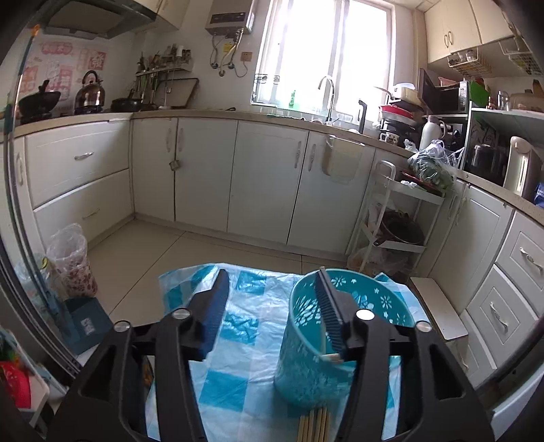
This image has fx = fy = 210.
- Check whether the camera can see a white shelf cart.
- yes
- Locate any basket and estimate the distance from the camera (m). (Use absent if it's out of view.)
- (384,303), 0.201 m
